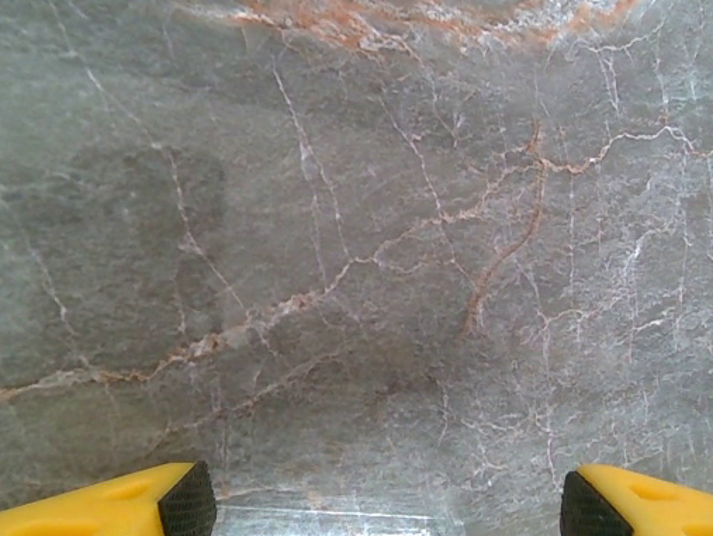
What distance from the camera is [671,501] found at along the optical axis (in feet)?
0.234

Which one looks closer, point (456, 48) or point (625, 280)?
point (456, 48)

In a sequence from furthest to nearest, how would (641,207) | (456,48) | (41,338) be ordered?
(641,207)
(456,48)
(41,338)

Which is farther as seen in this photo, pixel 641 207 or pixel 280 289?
pixel 641 207

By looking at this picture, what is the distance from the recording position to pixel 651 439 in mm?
135

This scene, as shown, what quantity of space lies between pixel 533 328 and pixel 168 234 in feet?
0.251

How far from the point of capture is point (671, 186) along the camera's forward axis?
0.426ft

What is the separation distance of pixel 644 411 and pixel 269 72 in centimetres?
11.7

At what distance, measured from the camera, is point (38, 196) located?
8.3 centimetres

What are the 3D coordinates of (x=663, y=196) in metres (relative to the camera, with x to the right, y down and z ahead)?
(0.073, -0.017, 0.129)

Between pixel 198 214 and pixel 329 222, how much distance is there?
2.2cm

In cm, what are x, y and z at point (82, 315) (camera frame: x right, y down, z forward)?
(-4.2, 0.7, 8.7)

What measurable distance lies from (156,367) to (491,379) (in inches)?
2.61

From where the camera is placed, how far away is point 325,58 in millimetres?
97

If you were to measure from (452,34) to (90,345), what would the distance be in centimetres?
8.4

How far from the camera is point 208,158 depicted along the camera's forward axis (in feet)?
0.300

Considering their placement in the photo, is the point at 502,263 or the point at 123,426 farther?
the point at 502,263

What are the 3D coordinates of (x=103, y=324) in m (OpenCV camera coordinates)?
(-0.040, 0.009, 0.088)

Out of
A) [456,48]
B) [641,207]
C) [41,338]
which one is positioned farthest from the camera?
[641,207]

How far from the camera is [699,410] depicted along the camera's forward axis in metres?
0.141

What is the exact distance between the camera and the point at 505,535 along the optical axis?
0.121 meters

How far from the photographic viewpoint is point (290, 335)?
0.099 m
